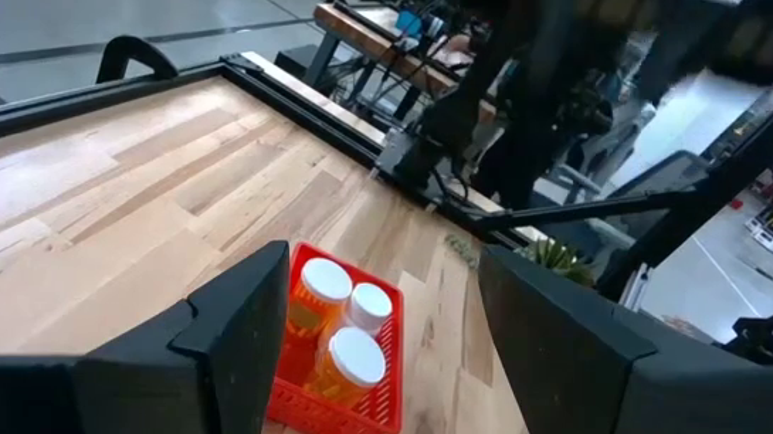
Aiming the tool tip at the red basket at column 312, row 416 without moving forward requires 4cm left and 20cm down.
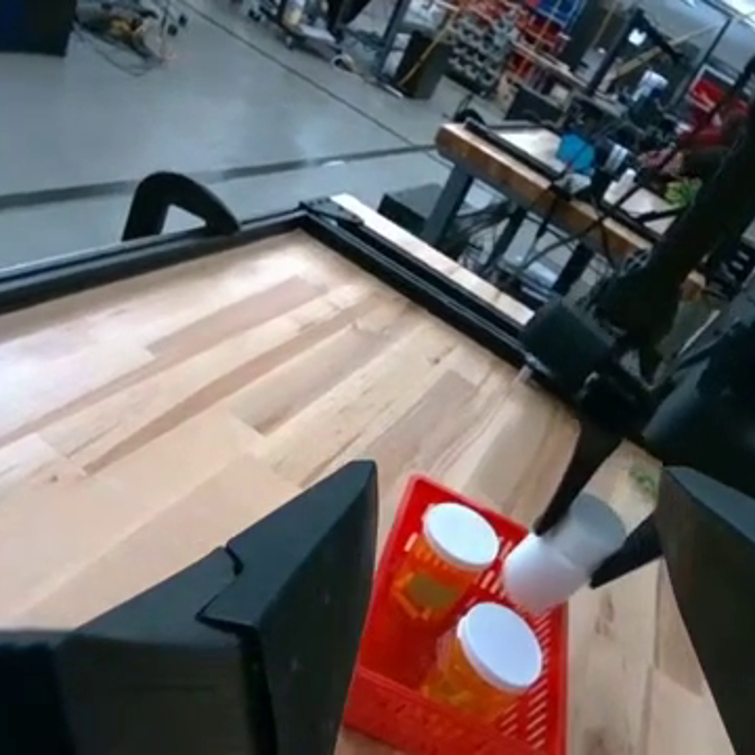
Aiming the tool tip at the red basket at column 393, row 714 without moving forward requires 4cm left and 20cm down.
